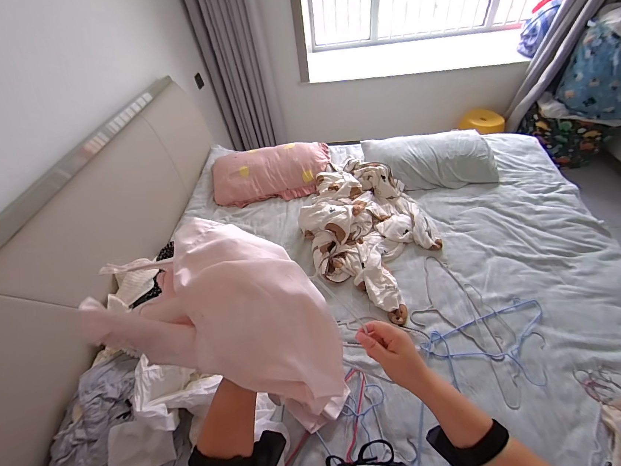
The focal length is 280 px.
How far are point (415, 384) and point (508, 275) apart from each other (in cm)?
91.8

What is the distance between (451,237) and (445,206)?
212mm

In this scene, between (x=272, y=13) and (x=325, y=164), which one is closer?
(x=325, y=164)

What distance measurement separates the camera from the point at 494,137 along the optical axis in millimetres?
1703

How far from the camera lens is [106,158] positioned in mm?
1179

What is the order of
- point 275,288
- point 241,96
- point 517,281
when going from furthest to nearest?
point 241,96 > point 517,281 > point 275,288

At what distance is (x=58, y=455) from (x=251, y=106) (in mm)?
2364

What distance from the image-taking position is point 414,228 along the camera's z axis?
4.045 ft

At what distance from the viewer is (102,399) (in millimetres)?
856

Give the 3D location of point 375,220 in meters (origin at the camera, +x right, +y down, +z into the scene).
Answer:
(0.314, -0.060, 1.321)

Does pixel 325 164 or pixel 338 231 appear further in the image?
pixel 325 164

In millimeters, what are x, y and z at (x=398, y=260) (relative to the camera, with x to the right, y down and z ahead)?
(379, 115, 1183)

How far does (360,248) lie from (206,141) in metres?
1.259

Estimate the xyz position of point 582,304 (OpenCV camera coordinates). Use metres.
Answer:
(1.001, 0.263, 1.017)

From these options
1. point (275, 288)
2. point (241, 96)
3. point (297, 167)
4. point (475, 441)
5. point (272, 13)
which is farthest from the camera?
point (241, 96)

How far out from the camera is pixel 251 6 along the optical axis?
1.888m

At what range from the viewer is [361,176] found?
4.864 feet

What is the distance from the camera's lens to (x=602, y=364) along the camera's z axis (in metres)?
0.847

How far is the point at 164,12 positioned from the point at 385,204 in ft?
6.327

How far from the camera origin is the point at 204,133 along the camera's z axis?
1.776 metres

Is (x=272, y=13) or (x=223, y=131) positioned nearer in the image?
(x=272, y=13)

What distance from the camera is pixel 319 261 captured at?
1.163 m

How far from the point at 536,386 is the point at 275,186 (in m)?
1.330
